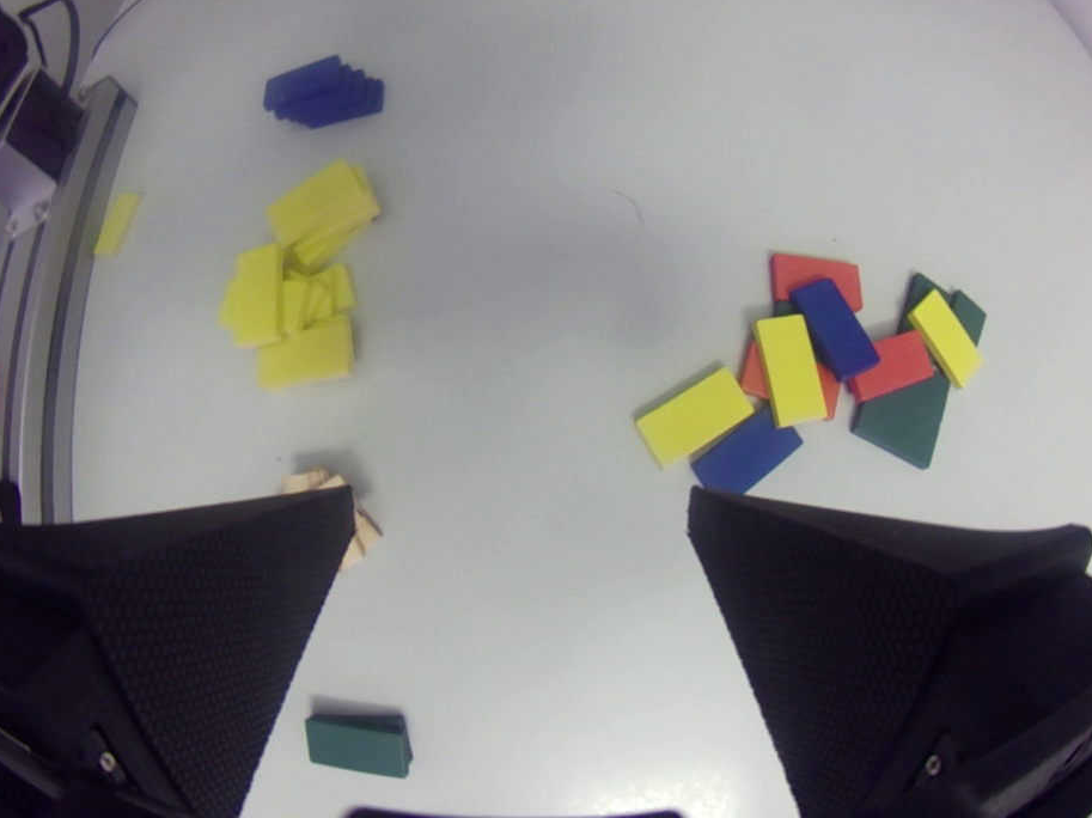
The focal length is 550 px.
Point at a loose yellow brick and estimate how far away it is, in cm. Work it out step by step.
Location: (693, 415)
Edges: (679, 391), (710, 443)
Apparent span = sqrt((710 - 679)^2 + (443 - 391)^2) = 61 px
Real span: about 2.3 cm
Depth = focal length * real span / apparent span = 550 * 2.3 / 61 = 20.7 cm
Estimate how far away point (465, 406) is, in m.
0.21
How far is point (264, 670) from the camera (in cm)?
7.0
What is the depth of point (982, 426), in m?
0.19
